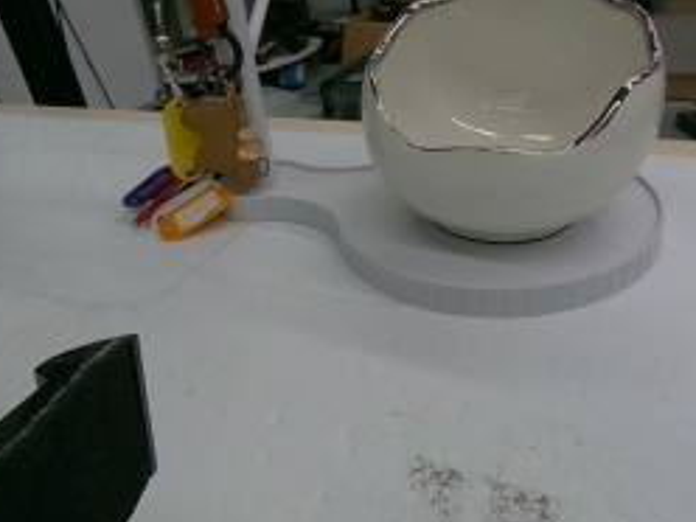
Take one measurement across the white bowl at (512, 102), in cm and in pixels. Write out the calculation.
Real size ≈ 12.4 cm
Edge pixels: (363, 119), (658, 119)
Apparent size = 658 − 363 = 295 px
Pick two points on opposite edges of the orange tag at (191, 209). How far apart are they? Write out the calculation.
Real size ≈ 4.3 cm
Edge pixels: (160, 231), (223, 189)
Apparent size = √((223 − 160)² + (231 − 189)²) = 76 px
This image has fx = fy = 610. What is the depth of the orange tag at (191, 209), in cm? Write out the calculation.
Depth = focal length × real size / apparent size = 610 × 4.3 / 76 = 34.5 cm
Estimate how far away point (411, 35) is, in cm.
29.8
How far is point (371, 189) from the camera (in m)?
0.349
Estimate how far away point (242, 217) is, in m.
0.362
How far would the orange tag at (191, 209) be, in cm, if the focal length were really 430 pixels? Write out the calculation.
Depth = focal length × real size / apparent size = 430 × 4.3 / 76 = 24.3 cm
